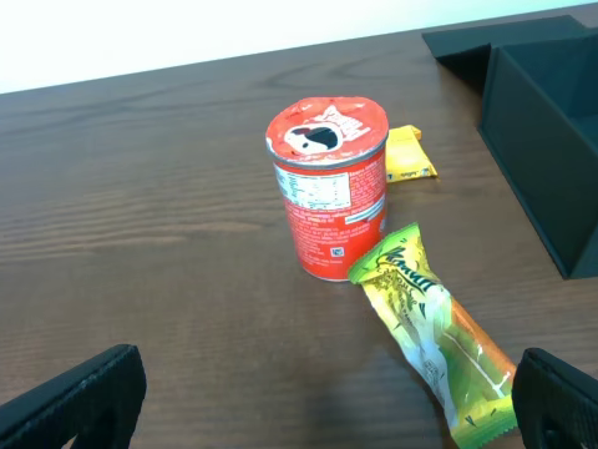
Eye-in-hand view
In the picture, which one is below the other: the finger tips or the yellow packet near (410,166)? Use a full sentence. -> In the picture, the finger tips are below the yellow packet near (410,166).
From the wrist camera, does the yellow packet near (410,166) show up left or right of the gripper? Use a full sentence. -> Relative to the end effector, the yellow packet near (410,166) falls on the right.
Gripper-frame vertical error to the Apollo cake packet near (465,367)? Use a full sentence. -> The gripper's vertical error to the Apollo cake packet near (465,367), expressed in its own frame, is 0.076m down.
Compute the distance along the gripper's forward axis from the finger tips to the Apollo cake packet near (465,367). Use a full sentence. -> Depth-wise, along the approach, the Apollo cake packet near (465,367) lies in front of the fingers by 0.075m.
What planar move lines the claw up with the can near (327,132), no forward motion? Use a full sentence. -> The end effector points straight at the can after shifting 0.001m to the right and 0.019m up.
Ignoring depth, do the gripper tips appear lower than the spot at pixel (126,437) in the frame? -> No.
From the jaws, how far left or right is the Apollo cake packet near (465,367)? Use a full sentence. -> Taken left-right from the claw, the Apollo cake packet near (465,367) is located 0.069m to the right.
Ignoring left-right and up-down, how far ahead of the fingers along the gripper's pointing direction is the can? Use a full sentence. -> The axial distance from the jaws to the can is 0.152m.
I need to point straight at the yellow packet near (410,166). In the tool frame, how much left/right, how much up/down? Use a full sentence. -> Aligning the claw with the yellow packet near (410,166) in the gripper's frame takes 0.070m to the right and 0.032m down.
